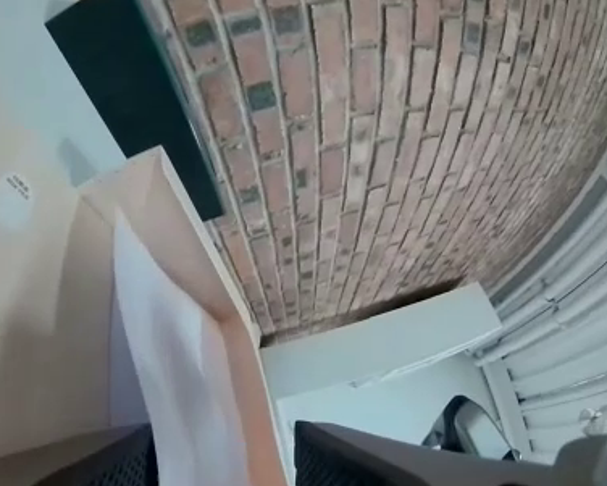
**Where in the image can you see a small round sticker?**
x=13, y=196

